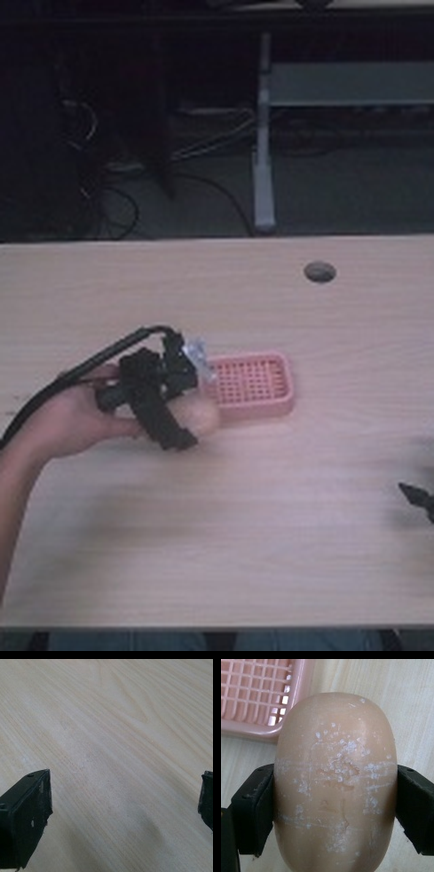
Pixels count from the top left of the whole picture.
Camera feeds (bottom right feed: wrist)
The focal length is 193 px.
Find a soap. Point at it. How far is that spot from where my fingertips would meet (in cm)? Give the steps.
Where the fingertips would meet: at (332, 778), depth ≈ 11.4 cm
Soap: at (334, 779), depth ≈ 7.3 cm
Ahead = object depth − fingertip depth = 7.3 − 11.4 = -4.1 cm
Right of the fingertips ≈ -0.2 cm
Down from the fingertips ≈ -0.2 cm
Distance = √(ahead² + right² + down²) = √((-4.1)² + (-0.2)² + (-0.2)²) = 4.1 cm
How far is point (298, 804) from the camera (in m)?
0.076
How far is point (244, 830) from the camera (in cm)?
6.9
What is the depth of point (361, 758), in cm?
7.4
